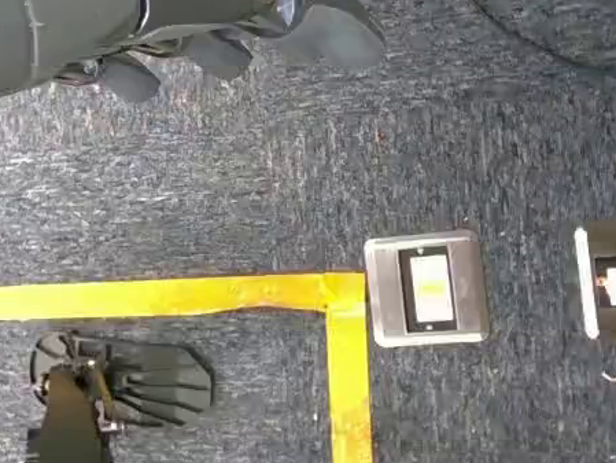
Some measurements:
Query: I'd like the distance from the camera to the spot at (453, 17).
(a) 19.4 cm
(b) 10.5 cm
(c) 66.1 cm
(d) 35.9 cm
Result: (c) 66.1 cm
Query: Estimate the camera's range to the spot at (349, 265).
(a) 16.9 cm
(b) 68.1 cm
(c) 26.9 cm
(d) 42.8 cm
Result: (b) 68.1 cm
Query: So how far away from us is the spot at (471, 33) in this picture?
(a) 16.1 cm
(b) 134.1 cm
(c) 66.1 cm
(d) 32.6 cm
Result: (c) 66.1 cm
Query: Straight-line distance, the spot at (238, 275) to the spot at (349, 265)?
(a) 12.6 cm
(b) 19.4 cm
(c) 29.7 cm
(d) 45.6 cm
Result: (a) 12.6 cm
Query: how far is the spot at (435, 160) from the spot at (453, 17) in real life
(a) 30.7 cm
(b) 15.4 cm
Result: (b) 15.4 cm
